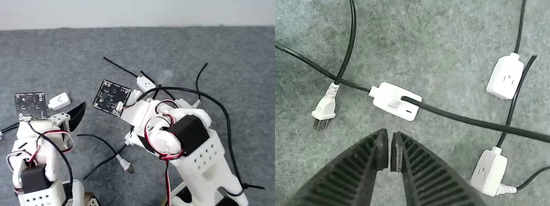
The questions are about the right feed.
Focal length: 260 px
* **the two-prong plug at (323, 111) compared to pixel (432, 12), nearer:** The two-prong plug at (323, 111)
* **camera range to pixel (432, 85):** 31.1 centimeters
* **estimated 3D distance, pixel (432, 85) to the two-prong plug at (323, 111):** 12.8 centimeters
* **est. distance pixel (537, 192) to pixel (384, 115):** 23.6 centimeters
